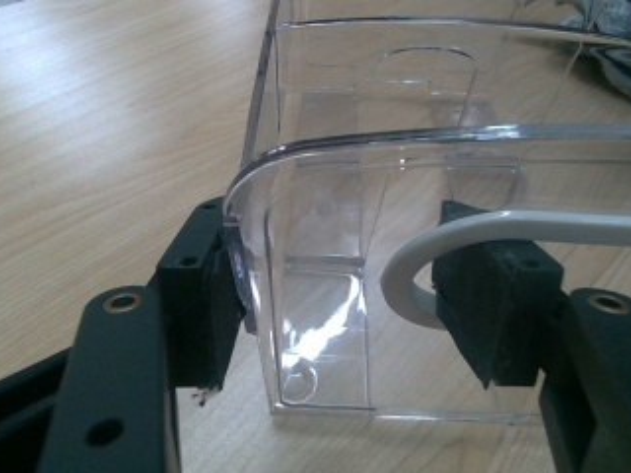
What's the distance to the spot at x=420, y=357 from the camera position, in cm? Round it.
20 cm
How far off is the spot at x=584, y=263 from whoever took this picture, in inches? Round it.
9 in
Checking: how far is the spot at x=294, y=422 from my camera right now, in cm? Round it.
18 cm
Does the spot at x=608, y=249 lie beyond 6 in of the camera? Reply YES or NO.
YES
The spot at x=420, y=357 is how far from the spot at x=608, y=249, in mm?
134 mm
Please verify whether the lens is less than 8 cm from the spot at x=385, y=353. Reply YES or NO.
NO
